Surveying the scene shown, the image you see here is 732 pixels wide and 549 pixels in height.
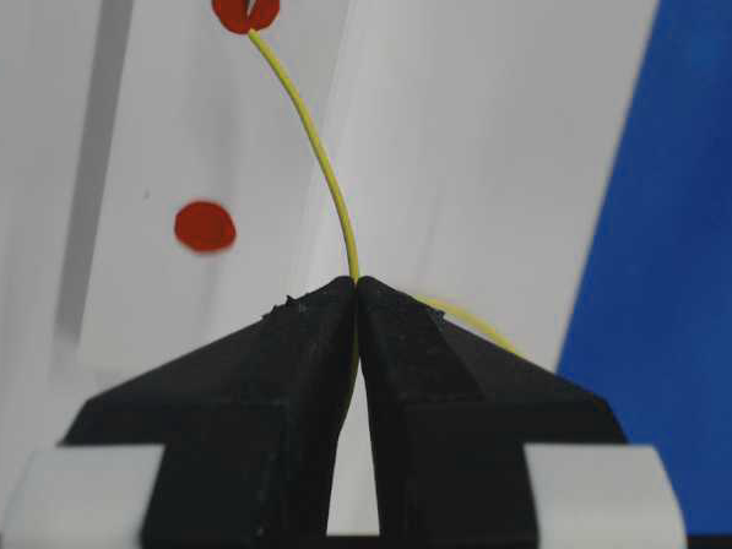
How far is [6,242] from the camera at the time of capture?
0.714ft

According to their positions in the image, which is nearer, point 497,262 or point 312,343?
point 312,343

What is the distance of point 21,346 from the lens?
224 millimetres

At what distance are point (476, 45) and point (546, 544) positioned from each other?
0.180 meters

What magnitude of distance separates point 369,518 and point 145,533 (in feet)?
0.629

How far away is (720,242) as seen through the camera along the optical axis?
0.246 m

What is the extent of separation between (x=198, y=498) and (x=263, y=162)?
149mm

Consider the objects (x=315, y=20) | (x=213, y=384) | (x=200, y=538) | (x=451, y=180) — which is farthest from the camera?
(x=451, y=180)

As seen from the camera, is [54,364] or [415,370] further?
[54,364]

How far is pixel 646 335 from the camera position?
0.249 metres

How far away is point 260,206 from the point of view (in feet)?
0.678

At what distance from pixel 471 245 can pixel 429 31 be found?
6.2cm

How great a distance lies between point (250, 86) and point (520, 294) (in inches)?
3.88

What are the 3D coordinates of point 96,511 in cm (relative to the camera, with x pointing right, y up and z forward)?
(-2.2, -1.9, 6.3)

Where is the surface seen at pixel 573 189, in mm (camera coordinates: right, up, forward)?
(61, 25, 230)

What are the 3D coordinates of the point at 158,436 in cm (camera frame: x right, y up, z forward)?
(-1.9, -1.5, 7.1)

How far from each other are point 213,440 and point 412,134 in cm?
16.4

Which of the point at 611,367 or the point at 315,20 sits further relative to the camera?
the point at 611,367

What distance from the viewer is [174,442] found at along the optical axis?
70 millimetres

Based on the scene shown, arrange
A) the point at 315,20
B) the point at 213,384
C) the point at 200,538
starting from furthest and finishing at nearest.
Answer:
the point at 315,20 > the point at 213,384 > the point at 200,538

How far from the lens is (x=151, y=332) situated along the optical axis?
0.211 m

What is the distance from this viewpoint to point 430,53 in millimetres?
219

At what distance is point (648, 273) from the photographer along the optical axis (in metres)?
0.245
